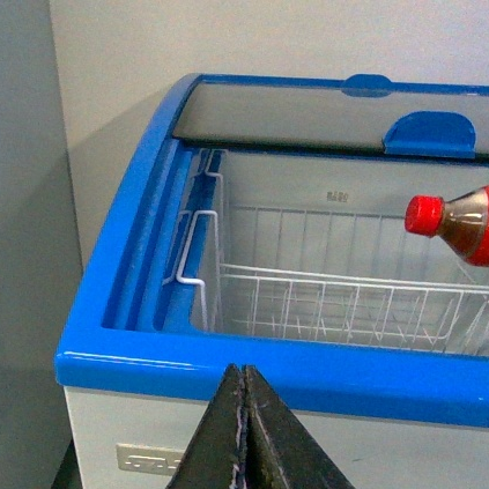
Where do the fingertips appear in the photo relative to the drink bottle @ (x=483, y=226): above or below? Below
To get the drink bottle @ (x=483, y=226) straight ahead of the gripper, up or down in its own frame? Down
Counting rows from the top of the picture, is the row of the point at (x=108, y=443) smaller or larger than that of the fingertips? Larger
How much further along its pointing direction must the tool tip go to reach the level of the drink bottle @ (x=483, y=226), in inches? Around 8.8 in
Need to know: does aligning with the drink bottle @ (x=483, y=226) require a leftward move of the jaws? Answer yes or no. No
